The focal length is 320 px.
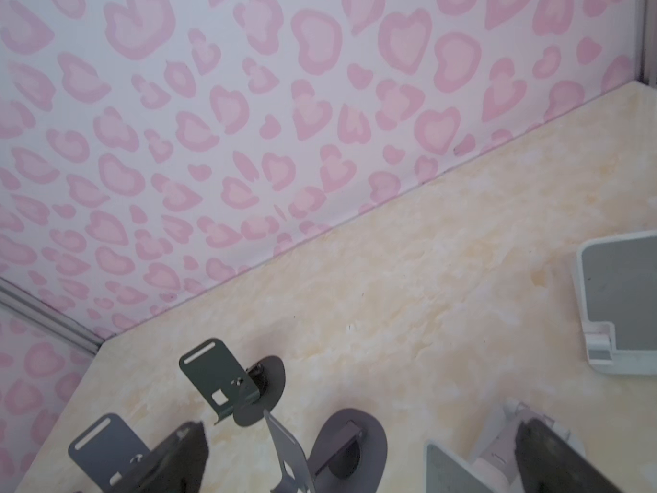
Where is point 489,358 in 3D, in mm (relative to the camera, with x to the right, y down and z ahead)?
(153, 99, 288)

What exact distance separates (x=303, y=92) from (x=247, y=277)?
33.0cm

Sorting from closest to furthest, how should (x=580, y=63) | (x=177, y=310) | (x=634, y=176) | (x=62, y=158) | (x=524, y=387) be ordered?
(x=524, y=387) < (x=634, y=176) < (x=580, y=63) < (x=62, y=158) < (x=177, y=310)

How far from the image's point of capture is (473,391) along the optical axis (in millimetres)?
278

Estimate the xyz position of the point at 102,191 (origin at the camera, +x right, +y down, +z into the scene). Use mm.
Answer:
(-387, -88, 601)

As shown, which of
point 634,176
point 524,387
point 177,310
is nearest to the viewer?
point 524,387

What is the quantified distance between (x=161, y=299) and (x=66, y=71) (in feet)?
1.403

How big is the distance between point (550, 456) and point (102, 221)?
739 millimetres

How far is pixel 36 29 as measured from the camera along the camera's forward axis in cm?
46.6

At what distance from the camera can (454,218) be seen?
16.99 inches

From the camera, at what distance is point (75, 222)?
64.3 cm

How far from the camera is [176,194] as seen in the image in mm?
599

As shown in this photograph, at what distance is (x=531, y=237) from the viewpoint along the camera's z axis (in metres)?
0.347

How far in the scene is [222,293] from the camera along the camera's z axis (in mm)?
649

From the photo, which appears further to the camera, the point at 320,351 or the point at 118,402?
the point at 118,402

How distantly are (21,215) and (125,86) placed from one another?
1.107 feet

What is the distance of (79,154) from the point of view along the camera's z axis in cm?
56.4

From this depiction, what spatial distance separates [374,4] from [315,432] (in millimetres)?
489

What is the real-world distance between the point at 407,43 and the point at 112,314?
0.809m

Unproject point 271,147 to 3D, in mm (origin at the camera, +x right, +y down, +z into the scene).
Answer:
(-88, -149, 539)

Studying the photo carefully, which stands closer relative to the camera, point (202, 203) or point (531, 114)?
point (531, 114)

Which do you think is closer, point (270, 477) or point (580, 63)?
point (270, 477)

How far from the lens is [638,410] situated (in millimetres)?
207
